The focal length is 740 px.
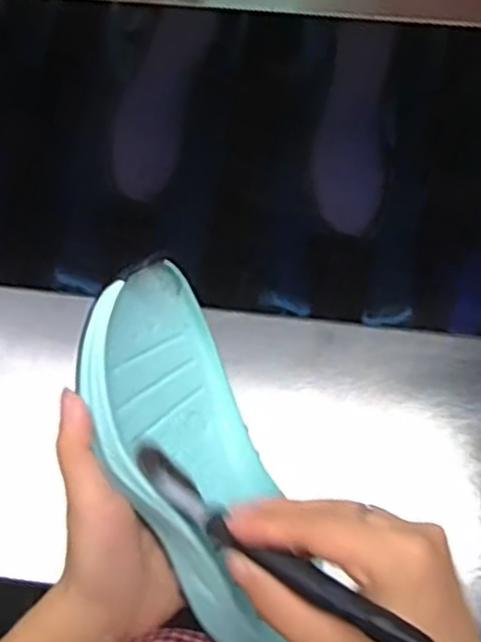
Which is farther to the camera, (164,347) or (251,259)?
(251,259)

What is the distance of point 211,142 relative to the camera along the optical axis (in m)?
0.70

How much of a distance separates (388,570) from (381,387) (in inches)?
13.41

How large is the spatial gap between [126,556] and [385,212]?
1.519 feet

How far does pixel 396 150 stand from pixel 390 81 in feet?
0.18

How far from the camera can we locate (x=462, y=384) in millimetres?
587

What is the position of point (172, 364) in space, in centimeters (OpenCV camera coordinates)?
(-3.5, 2.3, 37.7)

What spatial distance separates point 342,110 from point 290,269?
0.14 m

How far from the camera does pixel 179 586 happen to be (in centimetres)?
35.2

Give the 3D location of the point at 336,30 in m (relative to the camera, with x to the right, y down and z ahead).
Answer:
(0.081, -0.242, 0.676)

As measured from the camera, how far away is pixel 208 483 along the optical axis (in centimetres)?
36.8

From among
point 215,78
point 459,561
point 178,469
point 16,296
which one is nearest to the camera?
point 178,469

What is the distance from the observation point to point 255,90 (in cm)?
69.4

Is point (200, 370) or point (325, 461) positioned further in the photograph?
point (325, 461)

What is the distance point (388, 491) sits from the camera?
560 millimetres

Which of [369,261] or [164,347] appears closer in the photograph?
[164,347]

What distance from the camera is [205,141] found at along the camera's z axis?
700 millimetres

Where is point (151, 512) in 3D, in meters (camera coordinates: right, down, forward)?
(-0.042, 0.090, 0.337)

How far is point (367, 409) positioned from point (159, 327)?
0.861ft

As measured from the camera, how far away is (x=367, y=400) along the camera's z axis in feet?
1.92

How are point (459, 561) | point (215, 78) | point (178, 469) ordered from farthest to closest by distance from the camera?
point (215, 78) → point (459, 561) → point (178, 469)

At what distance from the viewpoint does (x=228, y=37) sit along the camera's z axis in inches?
27.13

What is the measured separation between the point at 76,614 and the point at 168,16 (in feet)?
1.75
